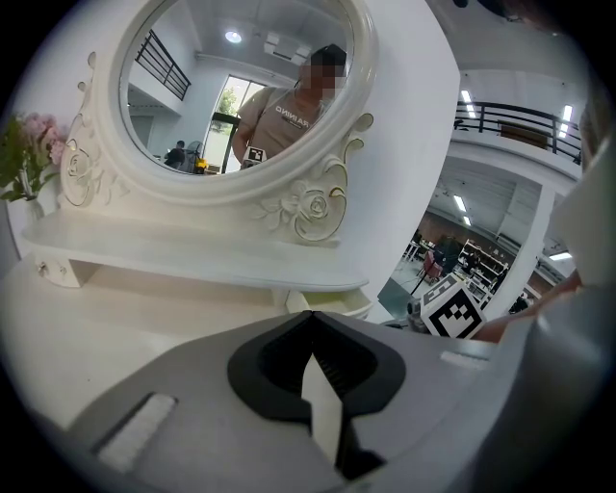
The depth of the spot at <341, 136> is 23.6 centimetres.
Along the camera's viewing axis, the spot at <314, 209> is 27.8 centimetres out.
Of the spot at <187, 286> and the spot at <424, 140>, the shallower in depth is the spot at <187, 286>.
The real-world distance between the spot at <424, 140> and the spot at <314, 209> is approximately 53.8 centimetres.
Comparing the spot at <319, 247> and the spot at <271, 294>, the smaller distance from the camera belongs to the spot at <271, 294>.
The distance from the camera to the spot at <296, 303> is 22.3 centimetres.
As the crow flies, the spot at <271, 294> to the spot at <341, 136> is 33.9 centimetres.
Measured in 3D, the distance from the spot at <296, 303> to the spot at <187, 286> is 20.3 centimetres.
